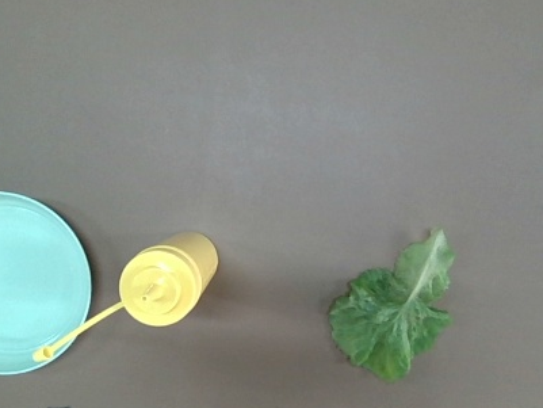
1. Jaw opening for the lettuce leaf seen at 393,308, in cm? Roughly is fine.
11
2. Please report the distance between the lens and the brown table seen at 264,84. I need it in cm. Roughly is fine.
56
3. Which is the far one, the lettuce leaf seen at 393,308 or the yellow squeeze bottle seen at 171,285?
lettuce leaf
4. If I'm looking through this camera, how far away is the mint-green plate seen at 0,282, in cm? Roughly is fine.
58
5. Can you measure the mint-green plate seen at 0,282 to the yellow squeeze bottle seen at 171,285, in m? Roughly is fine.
0.28
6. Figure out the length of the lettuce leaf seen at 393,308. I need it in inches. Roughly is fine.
6
